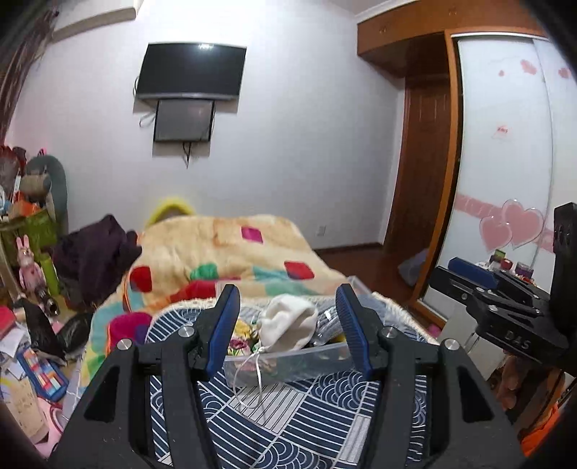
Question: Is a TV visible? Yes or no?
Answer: Yes.

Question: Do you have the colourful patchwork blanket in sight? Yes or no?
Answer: Yes.

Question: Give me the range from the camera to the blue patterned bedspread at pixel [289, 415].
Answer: 7.8 inches.

